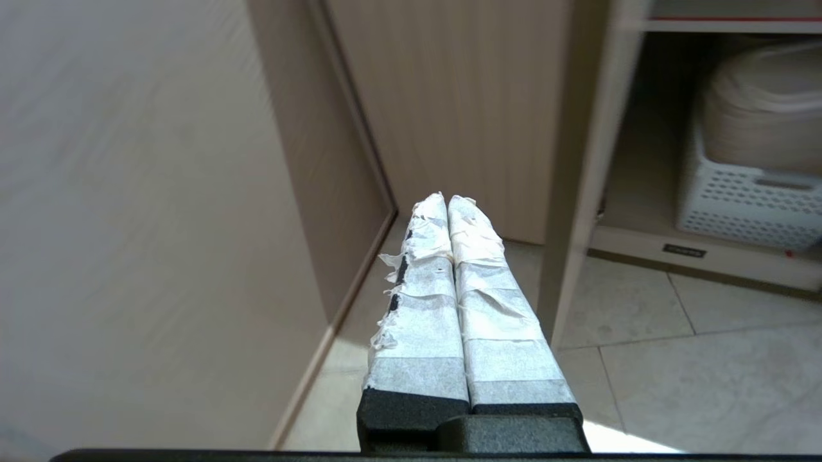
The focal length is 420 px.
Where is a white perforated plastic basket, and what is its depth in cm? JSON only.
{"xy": [746, 204], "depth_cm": 73.6}
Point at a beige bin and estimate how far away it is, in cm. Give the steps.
Location: (763, 95)
Endpoints: (761, 48), (761, 168)
Size in pixels = 168 - 48 = 120 px
True size: about 18.8 cm
Distance from the camera = focal length * true size / size in pixels = 420 * 18.8 / 120 = 65.8 cm
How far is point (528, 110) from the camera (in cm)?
64.7
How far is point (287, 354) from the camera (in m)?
0.805
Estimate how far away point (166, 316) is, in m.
0.536
